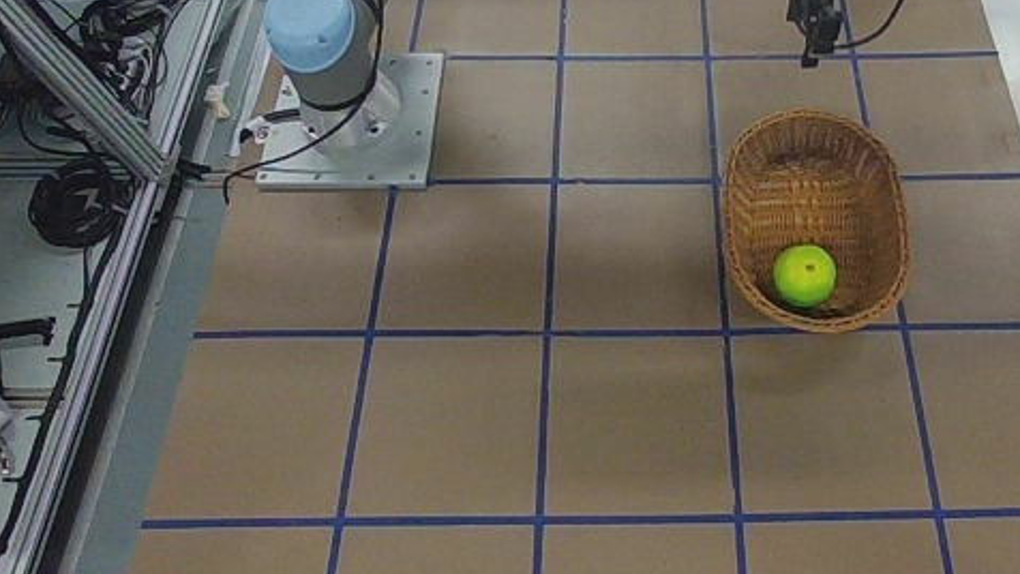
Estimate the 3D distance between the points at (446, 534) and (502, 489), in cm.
8.0
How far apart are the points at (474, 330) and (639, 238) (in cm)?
26.3
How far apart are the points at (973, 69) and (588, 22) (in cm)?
63.7
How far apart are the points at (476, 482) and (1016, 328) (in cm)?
73.2
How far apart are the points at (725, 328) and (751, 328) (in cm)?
3.4
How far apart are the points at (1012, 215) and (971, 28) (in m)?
0.360
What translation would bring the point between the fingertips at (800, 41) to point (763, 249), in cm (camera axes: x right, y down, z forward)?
-4.4, 28.3, 3.2
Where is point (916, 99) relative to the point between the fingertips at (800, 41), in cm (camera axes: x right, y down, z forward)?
22.3, 5.1, 18.2
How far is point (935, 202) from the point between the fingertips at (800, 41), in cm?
31.7
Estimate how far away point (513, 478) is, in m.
0.969
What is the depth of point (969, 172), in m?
1.181
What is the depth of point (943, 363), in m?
1.034
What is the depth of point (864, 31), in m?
1.320
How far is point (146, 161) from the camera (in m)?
1.945
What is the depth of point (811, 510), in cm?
94.9
